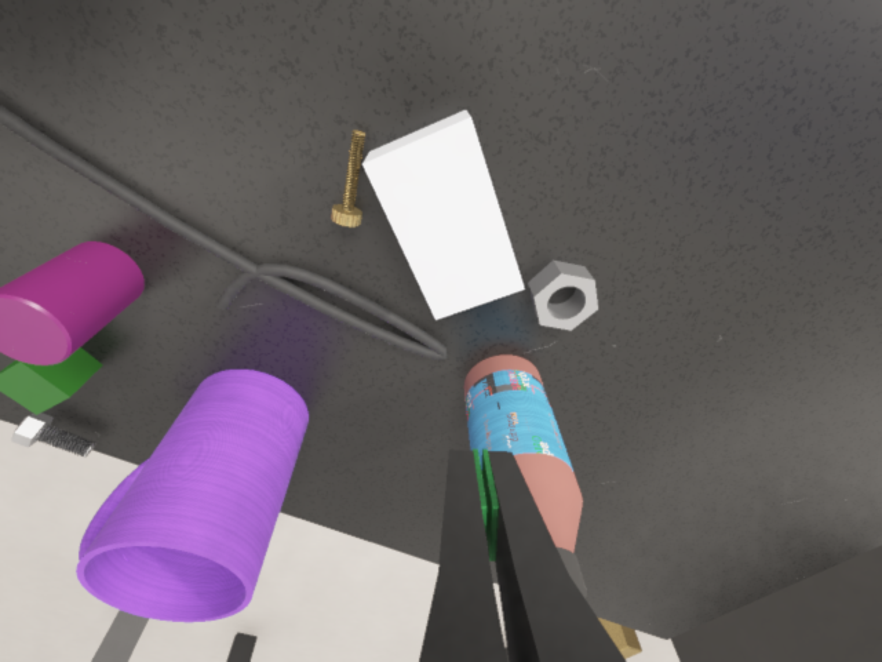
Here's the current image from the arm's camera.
three-part gripper move to the mug at (199,505) = Left: 120 mm; down: 60 mm; forward: 70 mm
three-part gripper move to the nut at (568,308) = Right: 61 mm; up: 19 mm; forward: 139 mm
three-part gripper move to the cylinder at (66,302) = Left: 173 mm; up: 31 mm; forward: 81 mm
three-part gripper move to the block at (445,214) = Left: 9 mm; up: 68 mm; forward: 97 mm
